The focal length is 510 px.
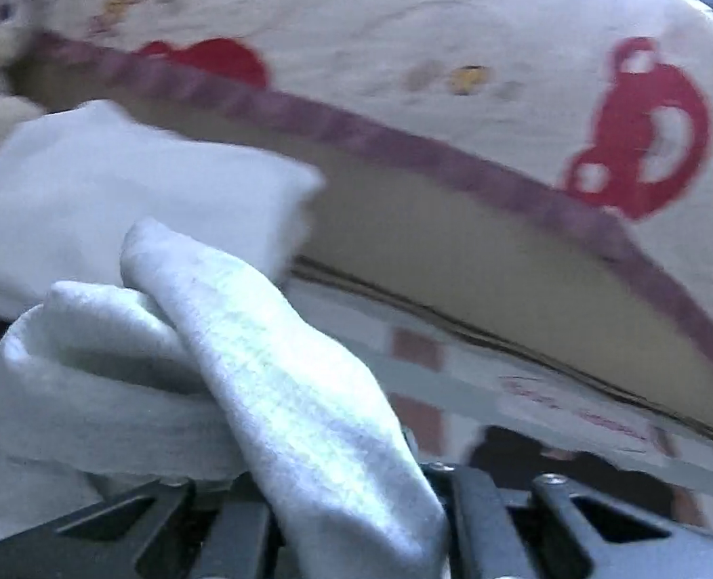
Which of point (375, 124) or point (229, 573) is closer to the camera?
point (229, 573)

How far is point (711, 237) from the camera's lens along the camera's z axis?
59.7 cm

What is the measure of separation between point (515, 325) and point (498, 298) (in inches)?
1.97

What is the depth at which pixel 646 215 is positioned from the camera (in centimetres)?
60.1

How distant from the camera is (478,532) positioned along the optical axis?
0.234 feet

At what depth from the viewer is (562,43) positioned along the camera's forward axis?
21.36 inches

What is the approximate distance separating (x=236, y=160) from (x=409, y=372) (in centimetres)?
30.6

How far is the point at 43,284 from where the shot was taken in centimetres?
25.8

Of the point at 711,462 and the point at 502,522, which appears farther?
the point at 711,462

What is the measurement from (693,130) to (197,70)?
66.4 cm

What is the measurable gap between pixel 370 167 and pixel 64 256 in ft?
1.411

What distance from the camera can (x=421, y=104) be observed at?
0.588m

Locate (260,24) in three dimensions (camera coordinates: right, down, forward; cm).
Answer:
(-11.9, -33.6, 56.8)

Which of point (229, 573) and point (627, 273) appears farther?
point (627, 273)

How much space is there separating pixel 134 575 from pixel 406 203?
61.4cm

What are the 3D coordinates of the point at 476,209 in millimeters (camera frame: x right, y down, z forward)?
(154, -105, 638)

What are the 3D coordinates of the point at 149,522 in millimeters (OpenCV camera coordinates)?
(-35, 38, 73)

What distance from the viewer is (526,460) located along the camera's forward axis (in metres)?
0.496

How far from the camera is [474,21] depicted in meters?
0.546

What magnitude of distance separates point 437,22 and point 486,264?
0.324 m

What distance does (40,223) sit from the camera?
0.275m
